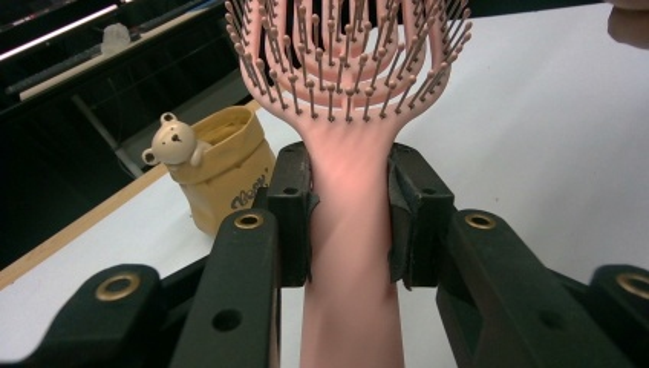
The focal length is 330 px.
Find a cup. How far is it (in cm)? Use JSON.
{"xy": [222, 172], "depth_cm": 23.1}
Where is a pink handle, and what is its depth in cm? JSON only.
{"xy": [351, 200], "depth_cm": 9.5}
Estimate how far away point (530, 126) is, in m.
0.251
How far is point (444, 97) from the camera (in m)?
0.324
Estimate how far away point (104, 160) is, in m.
1.447
